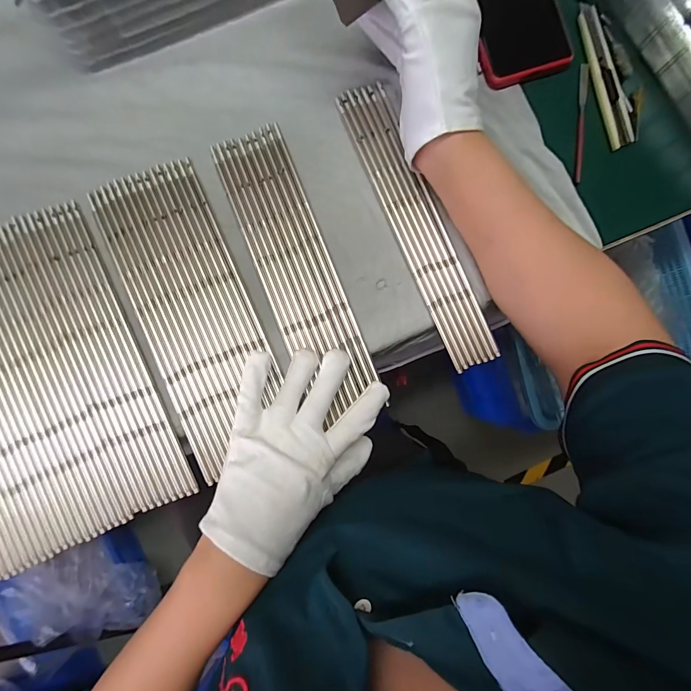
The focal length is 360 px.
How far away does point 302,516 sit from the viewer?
0.25 meters

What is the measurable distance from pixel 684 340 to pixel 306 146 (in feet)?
2.35

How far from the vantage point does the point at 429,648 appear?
15.8cm

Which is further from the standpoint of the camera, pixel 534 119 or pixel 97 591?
pixel 97 591

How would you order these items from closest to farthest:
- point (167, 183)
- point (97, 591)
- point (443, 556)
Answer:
point (443, 556), point (167, 183), point (97, 591)

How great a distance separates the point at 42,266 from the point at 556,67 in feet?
1.51

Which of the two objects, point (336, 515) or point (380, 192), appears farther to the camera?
point (380, 192)

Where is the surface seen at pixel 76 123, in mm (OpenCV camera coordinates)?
(-225, -184, 309)

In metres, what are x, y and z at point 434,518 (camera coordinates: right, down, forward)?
(0.055, 0.107, 0.215)

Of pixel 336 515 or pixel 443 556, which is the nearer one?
pixel 443 556

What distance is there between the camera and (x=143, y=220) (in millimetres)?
300

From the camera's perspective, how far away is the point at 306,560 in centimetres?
24.0

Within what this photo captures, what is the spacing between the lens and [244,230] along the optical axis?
0.30 m

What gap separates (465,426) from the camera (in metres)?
1.02

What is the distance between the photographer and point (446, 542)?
198mm

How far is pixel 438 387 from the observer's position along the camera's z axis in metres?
1.06

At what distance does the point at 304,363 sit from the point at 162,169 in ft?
0.66

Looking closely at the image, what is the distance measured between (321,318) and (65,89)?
286mm

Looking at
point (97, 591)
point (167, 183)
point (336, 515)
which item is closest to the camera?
point (336, 515)

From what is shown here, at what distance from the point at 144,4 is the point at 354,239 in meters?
0.23

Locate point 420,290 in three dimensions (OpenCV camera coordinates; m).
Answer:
(0.064, -0.046, 0.309)

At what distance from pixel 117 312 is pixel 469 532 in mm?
305

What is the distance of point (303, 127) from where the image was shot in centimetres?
31.5
